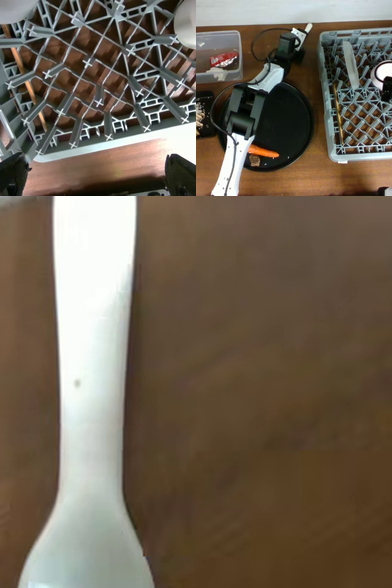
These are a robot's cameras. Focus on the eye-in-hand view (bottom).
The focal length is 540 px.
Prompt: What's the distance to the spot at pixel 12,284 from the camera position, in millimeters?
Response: 157 mm

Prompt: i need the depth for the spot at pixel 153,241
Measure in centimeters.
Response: 16.9 cm

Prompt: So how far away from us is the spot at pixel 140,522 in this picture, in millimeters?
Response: 118 mm

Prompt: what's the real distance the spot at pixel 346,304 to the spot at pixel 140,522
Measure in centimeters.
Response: 8.2 cm

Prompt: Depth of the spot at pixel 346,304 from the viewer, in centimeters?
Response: 15.6 cm

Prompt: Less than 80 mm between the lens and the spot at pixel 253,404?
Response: no

